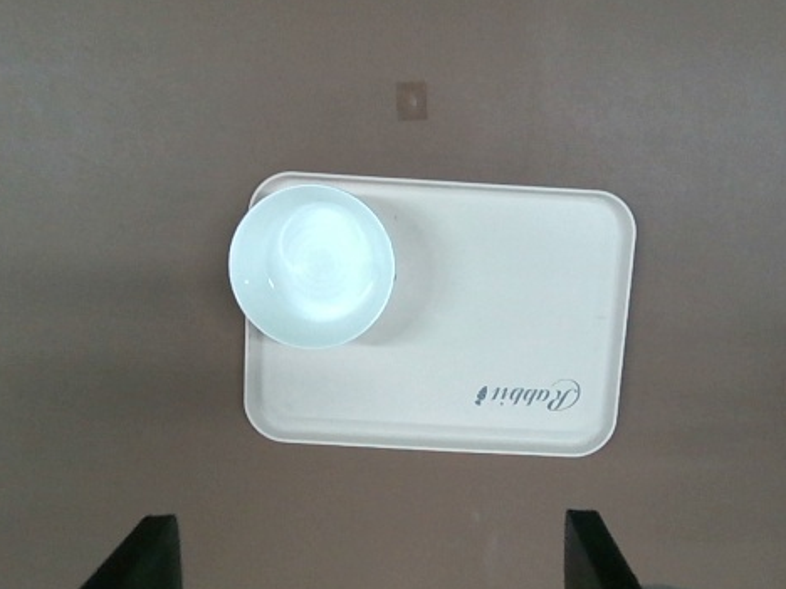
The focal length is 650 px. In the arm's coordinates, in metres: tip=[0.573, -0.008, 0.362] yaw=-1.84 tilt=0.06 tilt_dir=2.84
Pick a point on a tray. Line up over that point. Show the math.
Tray: pixel (491, 354)
Where the gripper would land: (405, 291)
Gap right in the picture ≈ 0.070 m
Gap up in the picture ≈ -0.053 m
Picture right, in the arm's axes = (cos(yaw), sin(yaw)) = (cos(-1.84), sin(-1.84)) = (-0.266, -0.964)
Picture up, in the arm's axes = (-sin(yaw), cos(yaw)) = (0.964, -0.266)
Move = gap right × picture right + gap up × picture up = 0.070 × (-0.266, -0.964) + (-0.053) × (0.964, -0.266) = (-0.070, -0.053) m
Target = tip + move = (0.573, -0.008) + (-0.070, -0.053) = (0.503, -0.061) m
Length of the move = √((-0.070)² + (-0.053)²) = 0.088 m
Lined up before moving (within 0.02 m)? 0.088 ≥ 0.02, so no
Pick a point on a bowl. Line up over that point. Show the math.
Bowl: pixel (313, 264)
Where the gripper would land: (405, 291)
Gap right in the picture ≈ -0.071 m
Gap up in the picture ≈ 0.026 m
Picture right, in the arm's axes = (cos(yaw), sin(yaw)) = (cos(-1.84), sin(-1.84)) = (-0.266, -0.964)
Picture up, in the arm's axes = (-sin(yaw), cos(yaw)) = (0.964, -0.266)
Move = gap right × picture right + gap up × picture up = -0.071 × (-0.266, -0.964) + 0.026 × (0.964, -0.266) = (0.044, 0.062) m
Target = tip + move = (0.573, -0.008) + (0.044, 0.062) = (0.617, 0.054) m
Length of the move = √(0.044² + 0.062²) = 0.076 m
Lined up before moving (within 0.02 m)? 0.076 ≥ 0.02, so no
